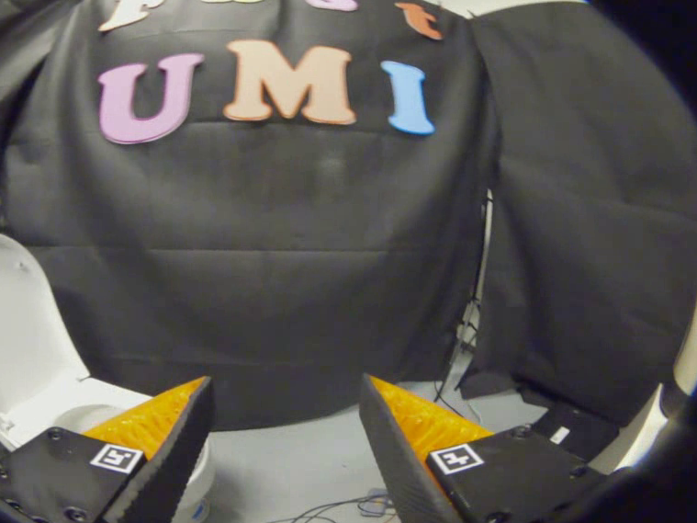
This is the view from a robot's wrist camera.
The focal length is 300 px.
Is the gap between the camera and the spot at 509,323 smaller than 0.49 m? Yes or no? No
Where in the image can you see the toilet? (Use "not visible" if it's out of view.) 87,411
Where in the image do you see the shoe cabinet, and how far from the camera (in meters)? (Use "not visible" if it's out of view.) not visible
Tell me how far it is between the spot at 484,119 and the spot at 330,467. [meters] 1.32 m
